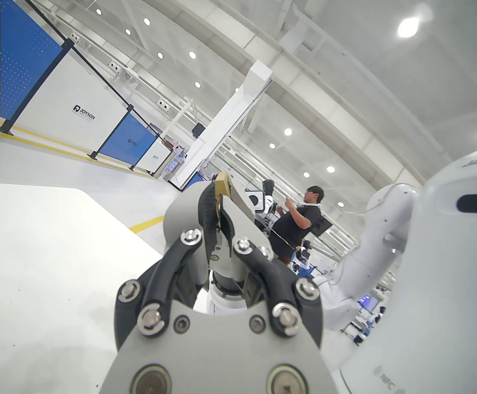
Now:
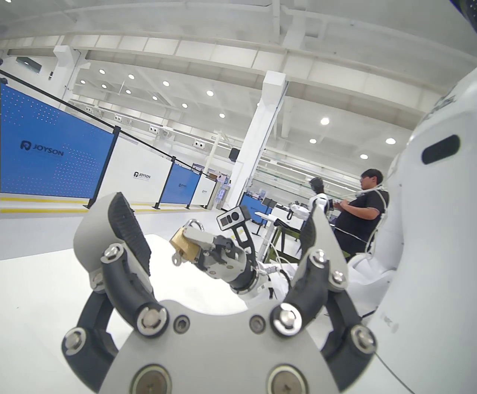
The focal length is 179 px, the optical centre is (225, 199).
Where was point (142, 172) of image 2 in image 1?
[86, 109]
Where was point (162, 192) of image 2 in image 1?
[105, 141]
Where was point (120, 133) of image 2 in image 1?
[71, 49]
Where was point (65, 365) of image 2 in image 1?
out of view
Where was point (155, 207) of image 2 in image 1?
[92, 156]
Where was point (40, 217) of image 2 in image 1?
out of view
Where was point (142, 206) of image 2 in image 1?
[75, 150]
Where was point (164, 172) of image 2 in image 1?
[114, 119]
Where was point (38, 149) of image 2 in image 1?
out of view
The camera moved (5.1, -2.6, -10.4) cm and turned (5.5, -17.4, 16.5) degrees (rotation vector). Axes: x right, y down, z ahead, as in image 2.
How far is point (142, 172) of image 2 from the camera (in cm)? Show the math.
In image 1: (86, 109)
Lens distortion: too large to triangulate
Depth ≈ 307.0 cm
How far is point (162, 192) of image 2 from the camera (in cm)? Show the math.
In image 1: (105, 141)
Lens distortion: small
Corrected for the turn = (105, 141) rotated by (-5.5, 17.4, -16.5) degrees = (166, 190)
Disparity in x = 166 - 162 = 4 px, too small to triangulate
Depth ≈ 381.0 cm
